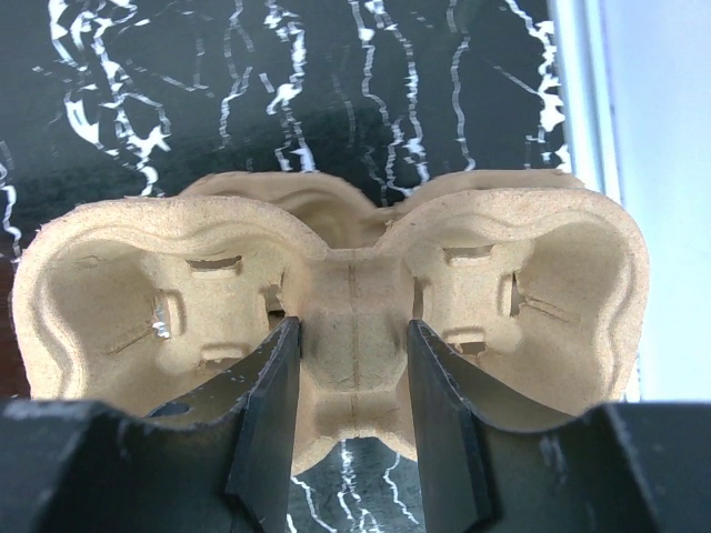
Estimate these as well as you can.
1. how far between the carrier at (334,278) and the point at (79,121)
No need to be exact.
20 centimetres
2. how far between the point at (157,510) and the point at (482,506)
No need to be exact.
4 centimetres
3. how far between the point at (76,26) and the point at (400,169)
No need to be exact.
20 centimetres
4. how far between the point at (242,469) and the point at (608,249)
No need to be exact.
13 centimetres
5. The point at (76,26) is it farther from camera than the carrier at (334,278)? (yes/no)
Yes
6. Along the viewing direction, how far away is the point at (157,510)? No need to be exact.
5 centimetres
